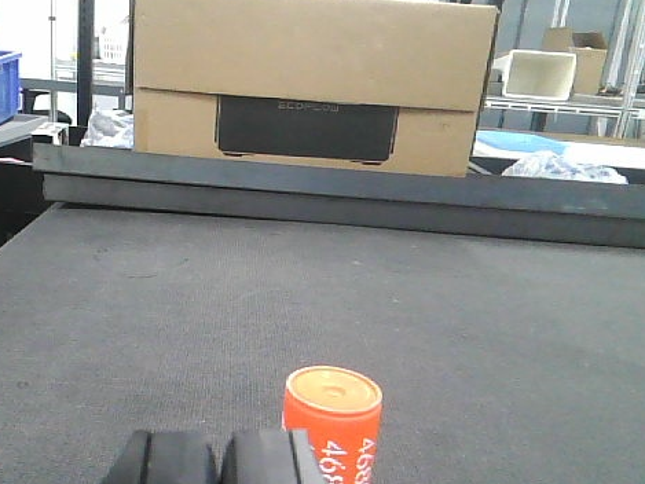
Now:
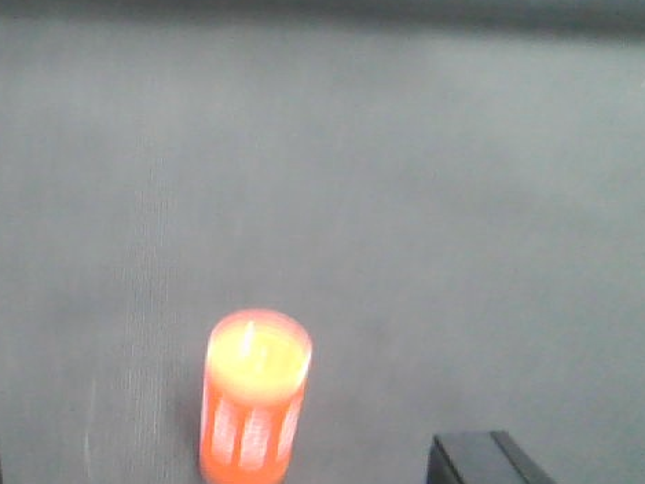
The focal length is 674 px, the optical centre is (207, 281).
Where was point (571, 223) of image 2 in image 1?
[626, 373]
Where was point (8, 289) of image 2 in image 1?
[93, 388]
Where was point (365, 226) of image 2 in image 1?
[423, 363]
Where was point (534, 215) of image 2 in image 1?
[588, 365]
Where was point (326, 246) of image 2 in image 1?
[387, 375]
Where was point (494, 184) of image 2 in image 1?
[545, 342]
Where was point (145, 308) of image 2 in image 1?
[217, 408]
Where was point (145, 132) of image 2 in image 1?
[216, 291]
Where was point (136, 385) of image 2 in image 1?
hidden
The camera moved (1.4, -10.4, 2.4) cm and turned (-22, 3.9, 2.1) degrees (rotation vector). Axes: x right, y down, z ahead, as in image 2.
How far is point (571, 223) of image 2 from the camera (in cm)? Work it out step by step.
In image 1: (626, 373)
Lens distortion: small
With the camera's turn undone = (626, 373) rotated by (22, -3.9, -2.1) degrees = (573, 97)
Parallax in y = 97 − 223 = -126 px
Pixels from centre = 97 − 281 = -184 px
Depth = (focal length × move down − pixels from centre × move ahead) ÷ parallax = (674 × (-10.4) − (-184) × 2.4) ÷ (-126) = (-7009.6 − (-441.6)) ÷ (-126) = -6568 ÷ (-126) = 52.1 cm
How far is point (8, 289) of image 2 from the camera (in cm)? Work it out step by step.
In image 1: (93, 388)
Lens distortion: small
With the camera's turn undone = (93, 388) rotated by (22, -3.9, -2.1) degrees = (42, 130)
Parallax in y = 130 − 289 = -159 px
Pixels from centre = 130 − 281 = -151 px
Depth = (focal length × move down − pixels from centre × move ahead) ÷ parallax = (674 × (-10.4) − (-151) × 2.4) ÷ (-159) = (-7009.6 − (-362.4)) ÷ (-159) = -6647.2 ÷ (-159) = 41.8 cm
